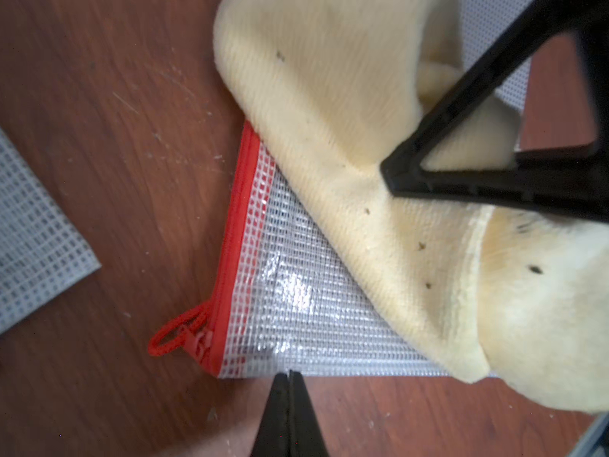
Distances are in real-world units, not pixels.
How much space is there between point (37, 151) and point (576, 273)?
185 millimetres

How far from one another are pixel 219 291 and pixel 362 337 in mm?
71

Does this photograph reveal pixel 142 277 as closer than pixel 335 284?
Yes

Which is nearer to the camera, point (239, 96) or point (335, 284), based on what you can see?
point (239, 96)

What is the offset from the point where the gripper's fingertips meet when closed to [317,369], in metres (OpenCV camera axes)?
(0.010, 0.008, 0.019)

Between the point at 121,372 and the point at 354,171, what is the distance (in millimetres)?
115

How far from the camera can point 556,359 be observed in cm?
9.7

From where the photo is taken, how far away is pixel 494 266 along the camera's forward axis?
9.5 cm

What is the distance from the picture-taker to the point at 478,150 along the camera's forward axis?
87 mm

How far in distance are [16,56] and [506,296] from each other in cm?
18.6

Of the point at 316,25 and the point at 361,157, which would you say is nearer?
the point at 316,25

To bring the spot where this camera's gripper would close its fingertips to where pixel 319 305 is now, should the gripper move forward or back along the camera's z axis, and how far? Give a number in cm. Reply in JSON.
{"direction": "forward", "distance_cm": 1.9}

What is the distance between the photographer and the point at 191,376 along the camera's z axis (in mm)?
100

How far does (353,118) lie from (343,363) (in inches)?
3.91

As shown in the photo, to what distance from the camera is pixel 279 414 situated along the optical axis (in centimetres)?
7.1

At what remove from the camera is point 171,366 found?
0.320 ft

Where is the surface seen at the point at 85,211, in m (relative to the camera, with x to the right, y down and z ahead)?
(-0.079, -0.006, 0.088)

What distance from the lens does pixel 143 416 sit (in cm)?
9.4

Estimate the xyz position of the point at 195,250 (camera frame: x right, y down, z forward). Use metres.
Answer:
(-0.044, 0.008, 0.101)

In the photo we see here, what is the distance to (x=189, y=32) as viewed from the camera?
0.333ft

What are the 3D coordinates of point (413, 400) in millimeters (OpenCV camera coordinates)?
(58, 86, 140)

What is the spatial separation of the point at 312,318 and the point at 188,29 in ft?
0.406

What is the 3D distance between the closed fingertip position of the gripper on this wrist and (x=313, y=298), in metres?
0.030

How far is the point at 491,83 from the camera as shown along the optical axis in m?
0.075

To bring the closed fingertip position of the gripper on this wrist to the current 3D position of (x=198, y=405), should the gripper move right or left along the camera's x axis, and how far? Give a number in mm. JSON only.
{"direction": "left", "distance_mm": 38}
